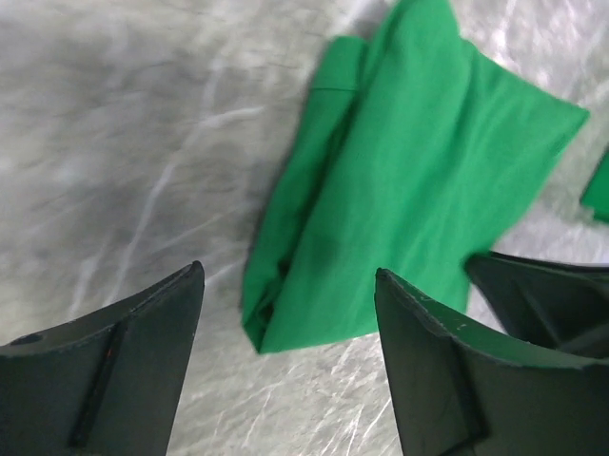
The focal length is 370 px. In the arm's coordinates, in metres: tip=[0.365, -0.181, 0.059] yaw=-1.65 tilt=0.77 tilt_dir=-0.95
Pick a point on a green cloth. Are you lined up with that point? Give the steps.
Green cloth: at (425, 147)
Where the gripper would land if lowered straight down: (235, 235)
Gap right in the picture ≈ 0.091 m
Gap up in the picture ≈ 0.039 m
Picture right, in the arm's axes = (cos(yaw), sin(yaw)) = (cos(-1.65), sin(-1.65)) = (-0.079, -0.997)
Picture up, in the arm's axes = (-sin(yaw), cos(yaw)) = (0.997, -0.079)
Move = gap right × picture right + gap up × picture up = 0.091 × (-0.079, -0.997) + 0.039 × (0.997, -0.079) = (0.032, -0.094) m
Goal = tip + move = (0.365, -0.181) + (0.032, -0.094) = (0.397, -0.275) m
Distance to move = √(0.032² + (-0.094)²) = 0.099 m
Lined up (within 0.02 m)? 0.099 ≥ 0.02, so no
